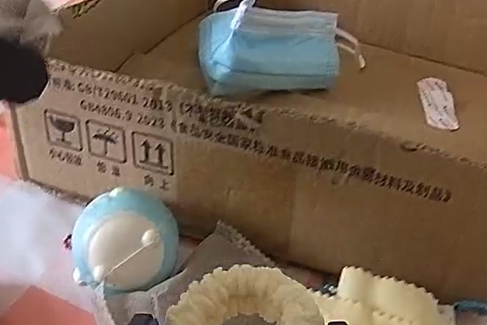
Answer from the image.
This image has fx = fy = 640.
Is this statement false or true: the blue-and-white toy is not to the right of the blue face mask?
True
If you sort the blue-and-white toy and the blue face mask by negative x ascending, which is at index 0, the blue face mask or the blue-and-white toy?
The blue face mask
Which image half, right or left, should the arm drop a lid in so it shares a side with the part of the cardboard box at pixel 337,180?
Right
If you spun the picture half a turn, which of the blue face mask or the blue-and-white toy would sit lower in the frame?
The blue face mask
